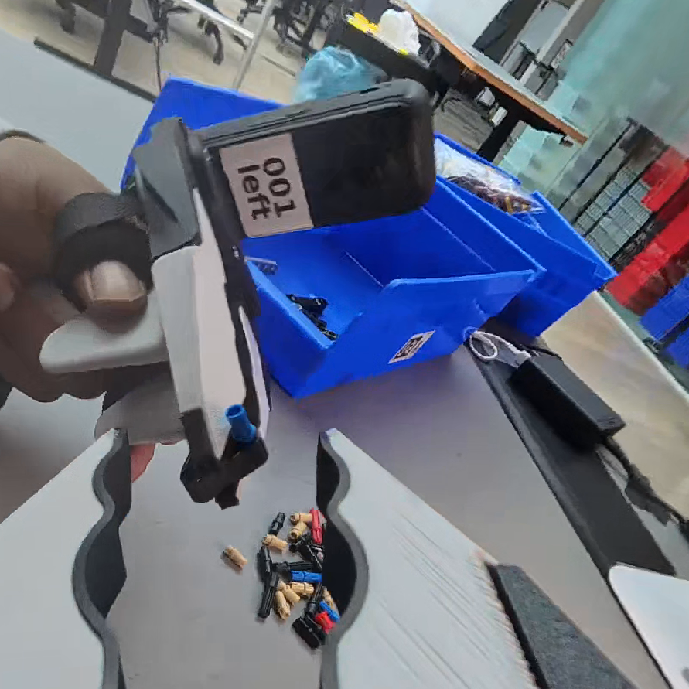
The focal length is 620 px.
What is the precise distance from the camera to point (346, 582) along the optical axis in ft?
0.319

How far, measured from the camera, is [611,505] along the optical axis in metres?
0.578

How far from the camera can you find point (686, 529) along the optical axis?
0.616m

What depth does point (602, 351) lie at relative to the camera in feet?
13.448

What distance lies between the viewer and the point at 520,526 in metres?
0.459

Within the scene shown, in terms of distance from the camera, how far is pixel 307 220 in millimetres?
282

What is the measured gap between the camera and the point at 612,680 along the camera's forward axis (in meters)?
0.075

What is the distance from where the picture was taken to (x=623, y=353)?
14.259 ft

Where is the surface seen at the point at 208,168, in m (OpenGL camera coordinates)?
(-0.051, 0.058, -0.238)

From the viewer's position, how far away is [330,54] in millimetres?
2625
